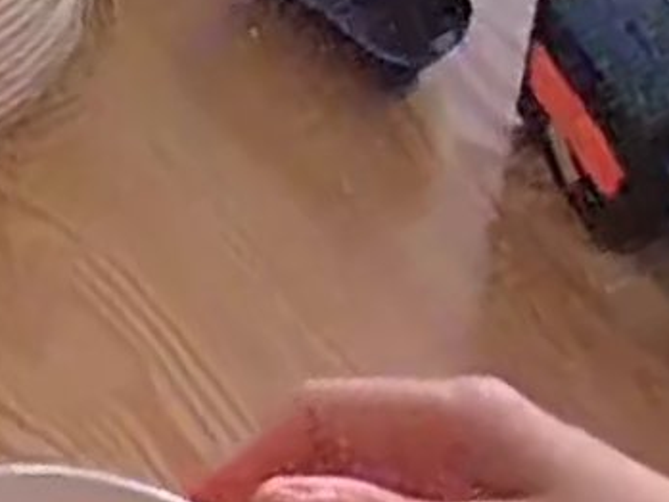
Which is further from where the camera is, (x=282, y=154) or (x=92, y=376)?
(x=282, y=154)

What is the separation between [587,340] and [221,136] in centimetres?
16.2

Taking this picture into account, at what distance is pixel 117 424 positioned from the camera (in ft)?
1.736

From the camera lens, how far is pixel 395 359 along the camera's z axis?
0.544 meters

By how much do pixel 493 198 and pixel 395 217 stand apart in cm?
3.8

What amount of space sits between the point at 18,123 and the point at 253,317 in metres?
0.126

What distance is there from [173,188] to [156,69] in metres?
0.060

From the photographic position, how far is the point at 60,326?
548mm

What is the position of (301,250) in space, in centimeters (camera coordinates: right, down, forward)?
(-1.2, 0.0, 57.0)

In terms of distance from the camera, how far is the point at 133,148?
59.5 centimetres

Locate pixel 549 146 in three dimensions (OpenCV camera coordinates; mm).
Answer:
(81, -40, 586)

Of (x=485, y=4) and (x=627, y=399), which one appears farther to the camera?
(x=485, y=4)

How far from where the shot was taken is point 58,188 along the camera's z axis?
581 millimetres

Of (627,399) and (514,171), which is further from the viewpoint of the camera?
(514,171)

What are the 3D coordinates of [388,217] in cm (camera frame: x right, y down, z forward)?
(2.0, -1.3, 57.7)

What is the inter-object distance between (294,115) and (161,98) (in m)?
0.054

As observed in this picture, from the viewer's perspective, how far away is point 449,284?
558 mm

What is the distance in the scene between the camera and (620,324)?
1.775ft

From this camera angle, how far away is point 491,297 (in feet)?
1.818

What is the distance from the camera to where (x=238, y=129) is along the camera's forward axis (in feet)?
1.974

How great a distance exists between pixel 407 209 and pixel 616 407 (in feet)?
0.349
